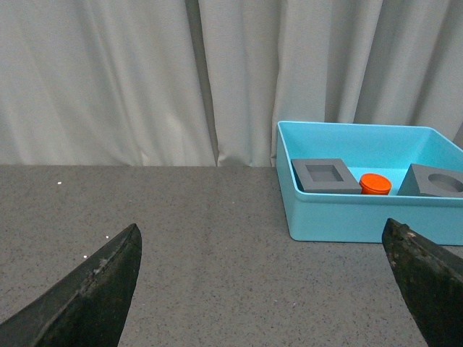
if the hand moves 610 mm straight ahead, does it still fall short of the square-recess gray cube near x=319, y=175 Nope.
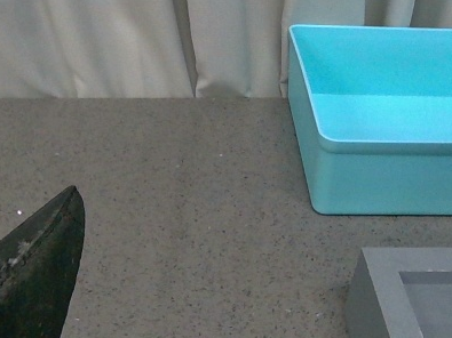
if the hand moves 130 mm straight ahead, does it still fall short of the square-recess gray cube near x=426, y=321 Nope.
